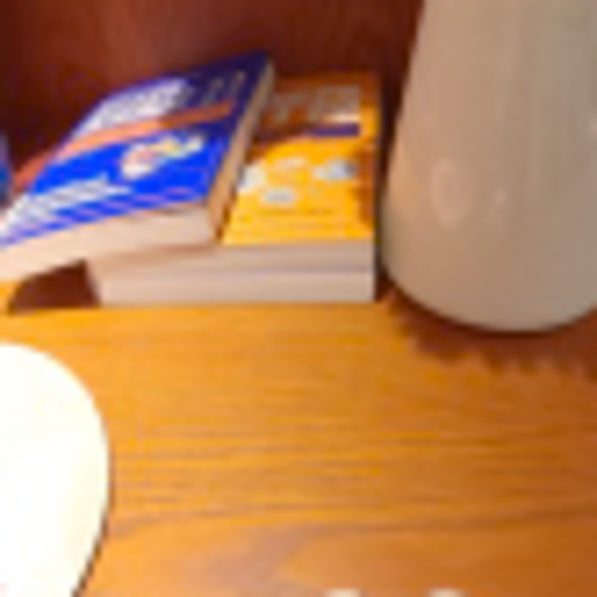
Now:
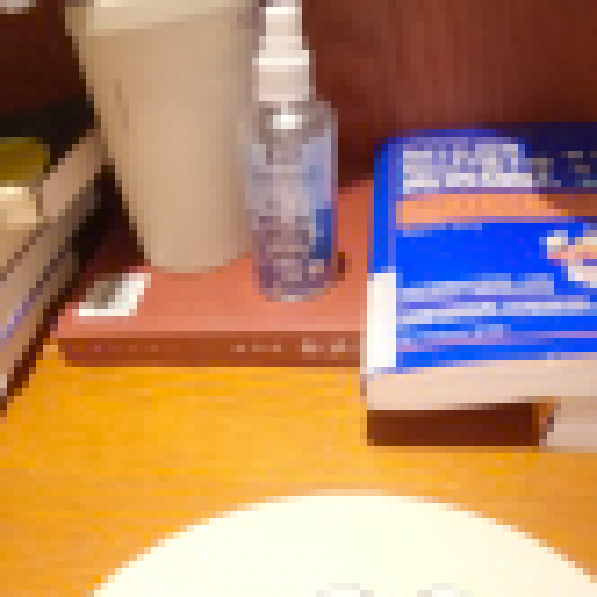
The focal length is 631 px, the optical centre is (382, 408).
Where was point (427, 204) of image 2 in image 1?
[85, 140]
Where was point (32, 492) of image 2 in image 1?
out of view
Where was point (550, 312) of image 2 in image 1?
[91, 199]
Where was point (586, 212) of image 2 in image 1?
[180, 123]
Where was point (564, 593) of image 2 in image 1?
[64, 400]
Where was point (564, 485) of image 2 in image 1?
[111, 331]
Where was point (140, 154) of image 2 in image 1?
out of view
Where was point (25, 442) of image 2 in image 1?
out of view
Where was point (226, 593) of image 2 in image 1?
out of view
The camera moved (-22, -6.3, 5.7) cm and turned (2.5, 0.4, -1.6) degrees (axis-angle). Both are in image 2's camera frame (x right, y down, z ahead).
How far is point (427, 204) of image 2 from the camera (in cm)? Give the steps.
Match in image 1: (85, 140)
Lens distortion: too large to triangulate
Depth: about 30.4 cm
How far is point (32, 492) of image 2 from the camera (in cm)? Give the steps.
Match in image 1: out of view, so can't triangulate
Depth: about 24.7 cm
